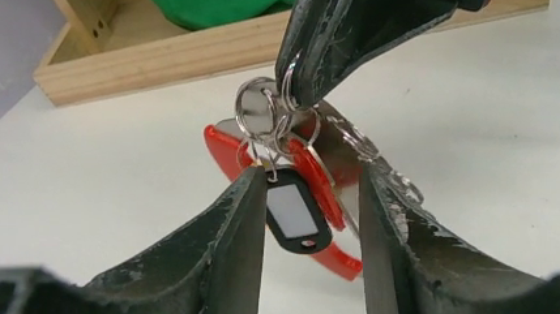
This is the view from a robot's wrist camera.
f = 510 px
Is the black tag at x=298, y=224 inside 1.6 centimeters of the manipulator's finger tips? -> no
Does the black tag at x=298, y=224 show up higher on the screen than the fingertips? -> no
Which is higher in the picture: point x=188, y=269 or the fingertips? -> the fingertips
